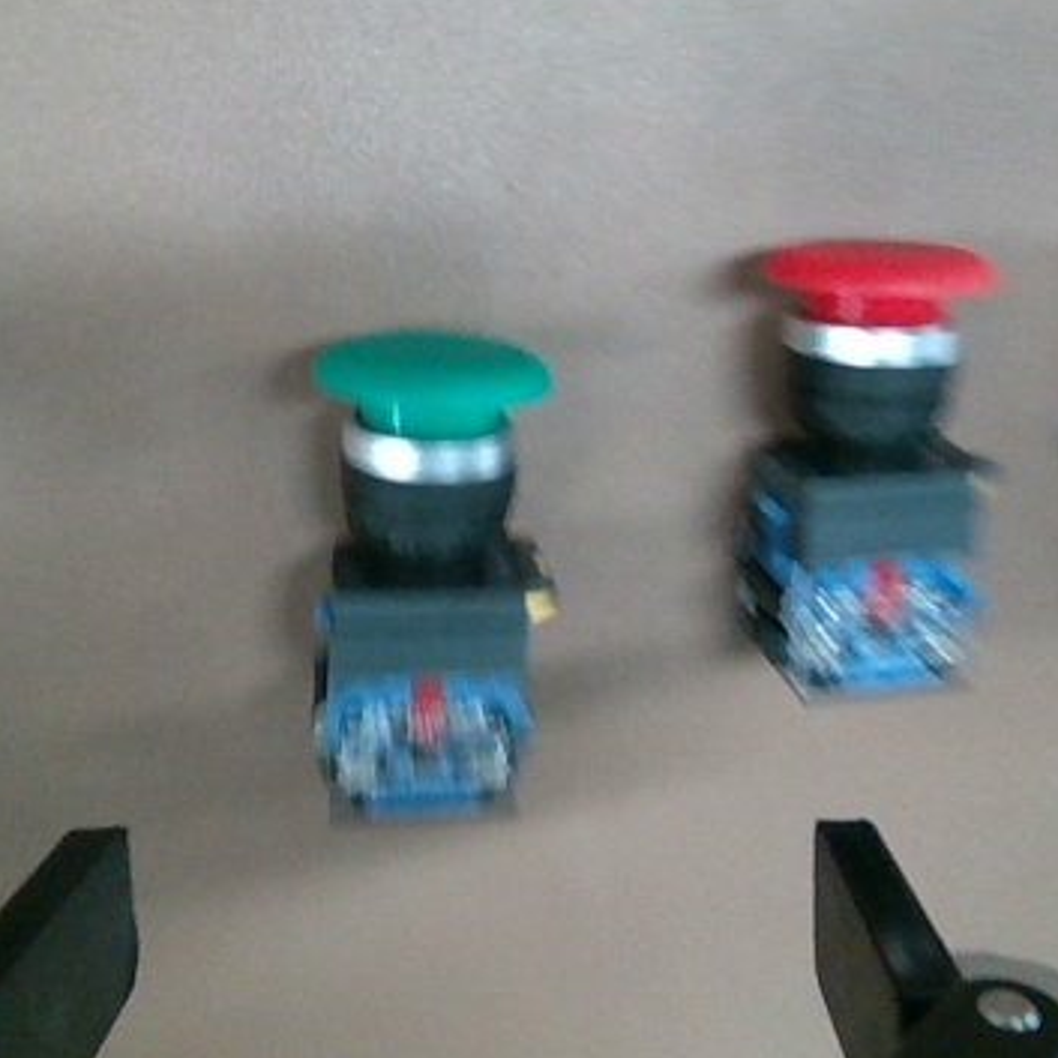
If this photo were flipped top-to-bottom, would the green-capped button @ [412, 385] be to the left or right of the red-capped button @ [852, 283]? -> left
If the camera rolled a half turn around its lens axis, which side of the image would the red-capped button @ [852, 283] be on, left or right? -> left
